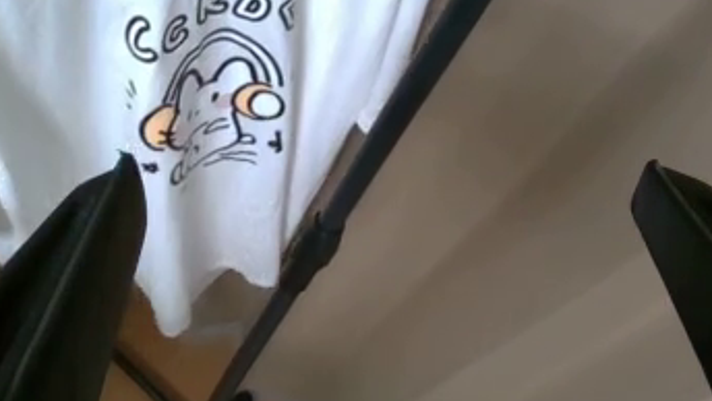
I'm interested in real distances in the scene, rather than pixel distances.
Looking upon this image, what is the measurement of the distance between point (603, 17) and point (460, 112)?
160mm

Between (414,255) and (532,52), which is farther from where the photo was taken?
(414,255)

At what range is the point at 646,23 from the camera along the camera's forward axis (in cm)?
45.1

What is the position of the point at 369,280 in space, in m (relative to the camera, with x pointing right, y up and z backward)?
(0.015, -0.099, -0.831)

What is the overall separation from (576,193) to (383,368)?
0.46 m

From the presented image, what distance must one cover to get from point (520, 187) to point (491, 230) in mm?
71

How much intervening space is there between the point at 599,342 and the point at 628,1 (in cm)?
34.3

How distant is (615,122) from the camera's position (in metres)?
0.51

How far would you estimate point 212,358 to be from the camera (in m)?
1.23

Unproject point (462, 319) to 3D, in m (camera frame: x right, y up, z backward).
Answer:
(0.121, -0.137, -0.771)

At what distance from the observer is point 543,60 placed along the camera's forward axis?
514mm

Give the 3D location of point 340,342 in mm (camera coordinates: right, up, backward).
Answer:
(-24, -203, -956)

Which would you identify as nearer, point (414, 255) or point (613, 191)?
point (613, 191)

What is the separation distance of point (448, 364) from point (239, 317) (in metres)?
0.49

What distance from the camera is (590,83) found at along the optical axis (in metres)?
0.50

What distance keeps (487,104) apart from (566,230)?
5.30 inches

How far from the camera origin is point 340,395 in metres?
1.05

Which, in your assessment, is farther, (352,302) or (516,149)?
(352,302)

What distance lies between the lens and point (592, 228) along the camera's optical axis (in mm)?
580

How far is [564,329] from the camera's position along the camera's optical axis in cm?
67.4

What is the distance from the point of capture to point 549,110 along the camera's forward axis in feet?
1.76
